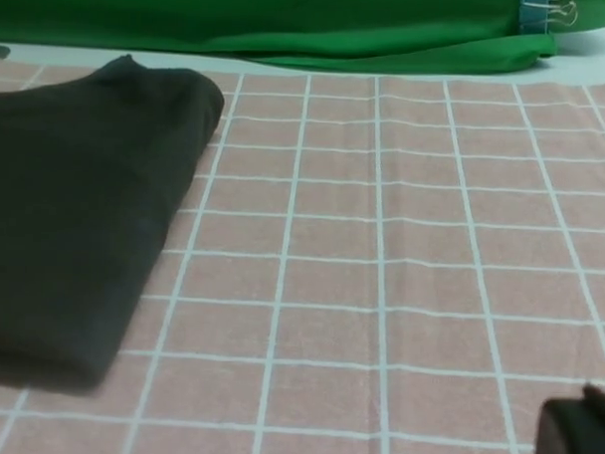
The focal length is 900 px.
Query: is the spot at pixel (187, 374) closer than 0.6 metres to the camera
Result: Yes
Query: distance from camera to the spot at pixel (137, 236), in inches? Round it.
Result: That's 16 inches.
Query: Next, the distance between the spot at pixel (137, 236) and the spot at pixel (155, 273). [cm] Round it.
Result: Around 2 centimetres, point to point.
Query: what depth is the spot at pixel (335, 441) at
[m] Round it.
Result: It's about 0.34 metres away.
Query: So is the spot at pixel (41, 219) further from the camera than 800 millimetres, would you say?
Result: No
